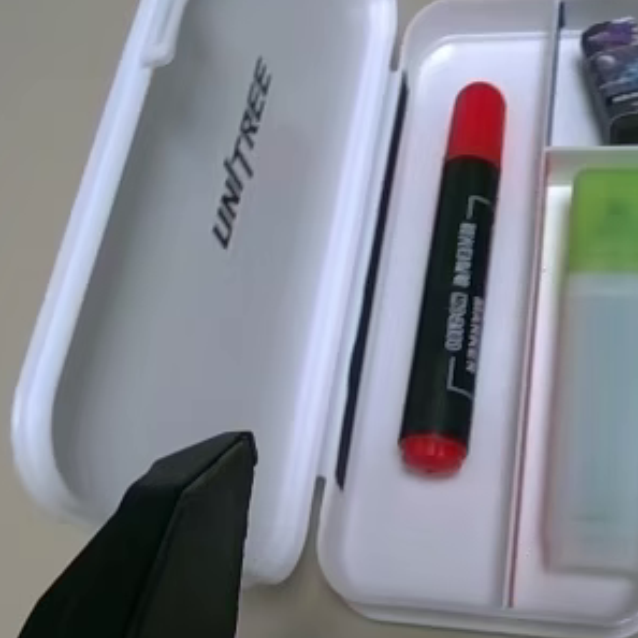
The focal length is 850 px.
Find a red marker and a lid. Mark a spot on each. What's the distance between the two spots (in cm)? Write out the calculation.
Red marker: pixel (435, 441), depth ≈ 21.9 cm
Lid: pixel (615, 205), depth ≈ 23.5 cm
Offset in the image plane ≈ 8.2 cm
Depth offset = 23.5 - 21.9 = 1.6 cm
Distance = √(offset in the image plane² + depth offset²) = √(8.2² + 1.6²) = 8.4 cm
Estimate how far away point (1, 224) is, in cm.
27.8
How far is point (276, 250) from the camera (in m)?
0.22
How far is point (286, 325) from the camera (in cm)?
22.0
